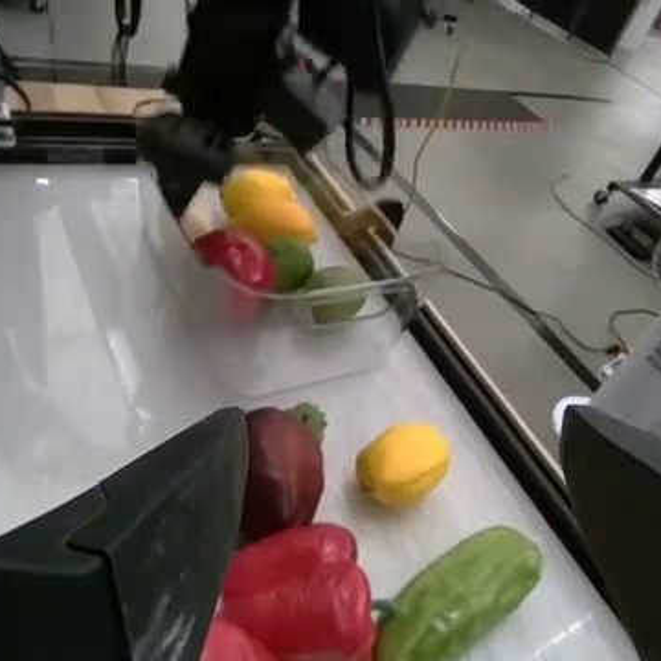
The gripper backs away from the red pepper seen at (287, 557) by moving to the right.
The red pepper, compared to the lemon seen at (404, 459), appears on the left side in the image.
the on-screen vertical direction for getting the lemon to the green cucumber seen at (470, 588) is down
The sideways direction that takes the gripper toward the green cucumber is right.
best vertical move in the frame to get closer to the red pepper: down
